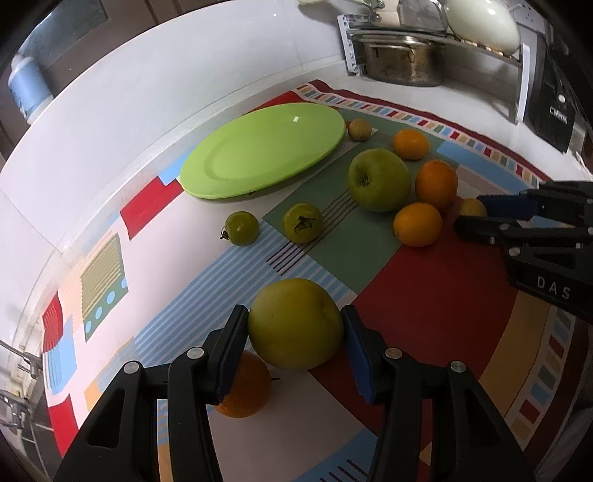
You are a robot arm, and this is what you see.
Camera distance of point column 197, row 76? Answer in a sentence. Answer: The z-distance from the camera to point column 197, row 76 is 262 mm.
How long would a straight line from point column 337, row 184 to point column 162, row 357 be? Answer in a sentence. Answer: The segment joining point column 337, row 184 and point column 162, row 357 has a length of 215 mm.
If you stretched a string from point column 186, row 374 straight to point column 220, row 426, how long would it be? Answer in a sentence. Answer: The segment joining point column 186, row 374 and point column 220, row 426 has a length of 88 mm.
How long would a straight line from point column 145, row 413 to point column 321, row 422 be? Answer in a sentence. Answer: The segment joining point column 145, row 413 and point column 321, row 422 has a length of 95 mm.
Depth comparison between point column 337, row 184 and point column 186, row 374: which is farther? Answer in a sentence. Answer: Of point column 337, row 184 and point column 186, row 374, the one farther from the camera is point column 337, row 184.
